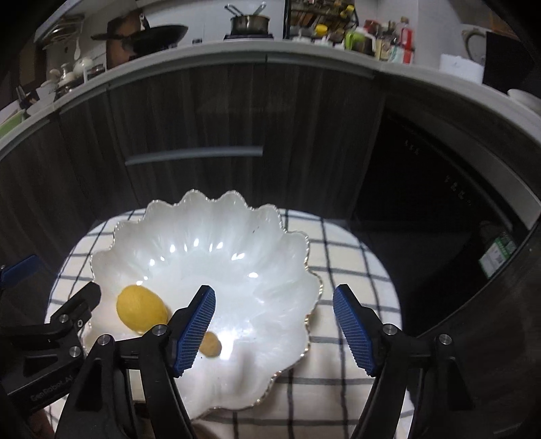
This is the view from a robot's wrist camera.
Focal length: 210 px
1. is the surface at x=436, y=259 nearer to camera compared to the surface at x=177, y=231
No
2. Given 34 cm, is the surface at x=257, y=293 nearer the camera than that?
Yes
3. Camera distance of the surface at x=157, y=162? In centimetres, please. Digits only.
70.7
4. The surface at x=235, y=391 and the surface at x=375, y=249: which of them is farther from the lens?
surface at x=375, y=249
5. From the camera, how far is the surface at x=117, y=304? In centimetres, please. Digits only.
17.7
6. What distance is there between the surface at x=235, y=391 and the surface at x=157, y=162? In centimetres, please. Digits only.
82.1
